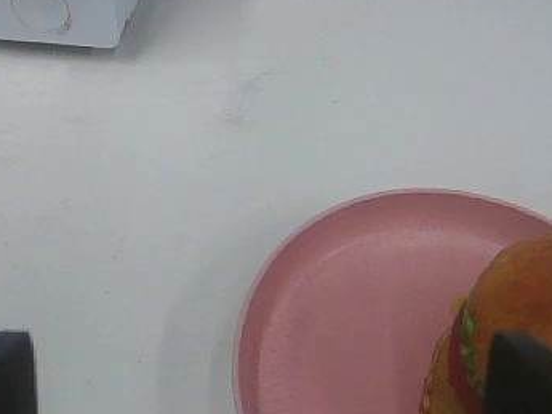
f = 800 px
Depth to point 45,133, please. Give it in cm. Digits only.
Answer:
48.6
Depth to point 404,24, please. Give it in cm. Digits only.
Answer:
57.1
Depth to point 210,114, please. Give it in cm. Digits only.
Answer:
50.2
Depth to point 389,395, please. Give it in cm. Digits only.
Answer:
37.7
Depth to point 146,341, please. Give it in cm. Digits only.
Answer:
39.4
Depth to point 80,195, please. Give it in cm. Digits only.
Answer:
45.4
